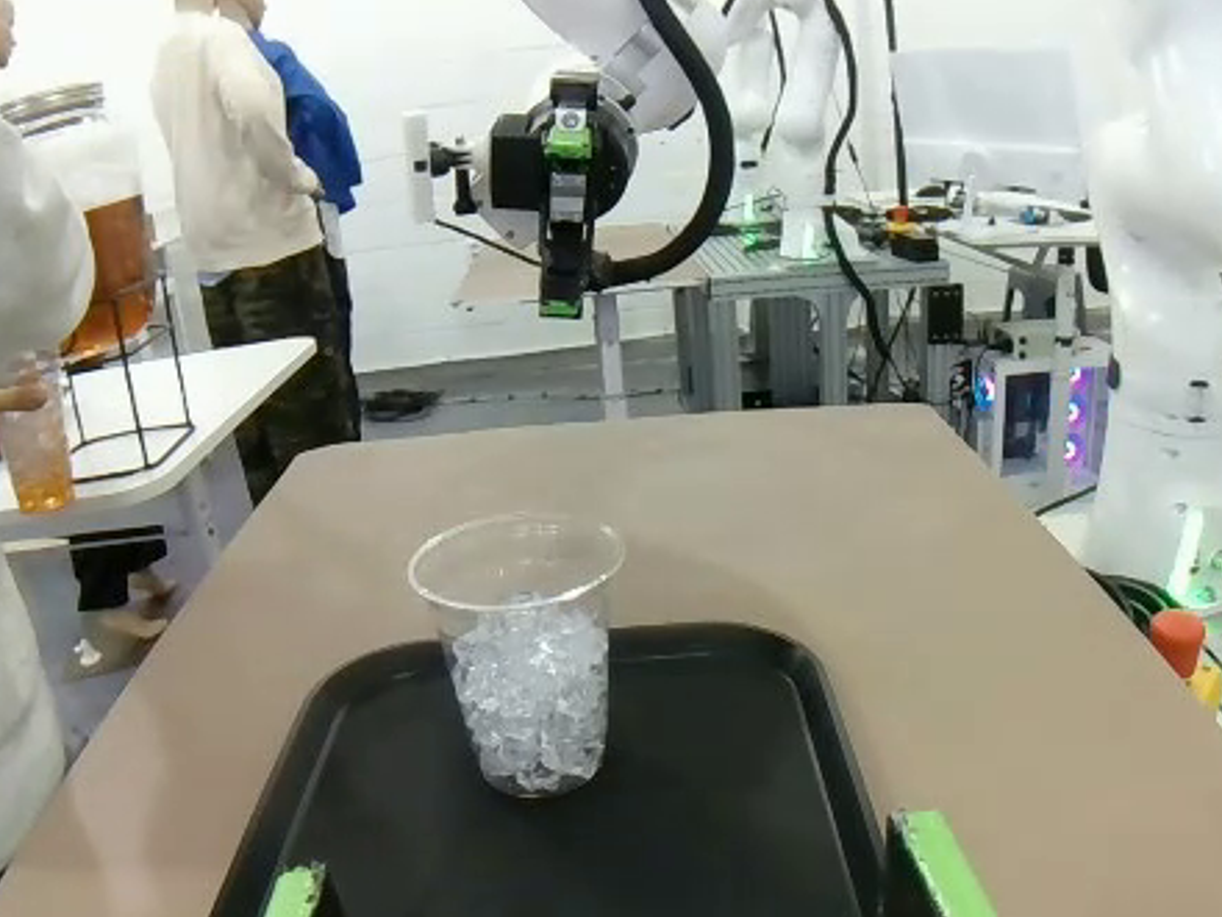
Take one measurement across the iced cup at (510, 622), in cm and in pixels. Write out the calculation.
Real span ≈ 12.4 cm
Opposite edges: (494, 788), (521, 514)
Span in pixels = √((521 - 494)² + (788 - 514)²) = 275 px
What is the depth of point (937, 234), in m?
2.294
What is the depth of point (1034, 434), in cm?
251.8
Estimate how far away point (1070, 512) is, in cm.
87.2
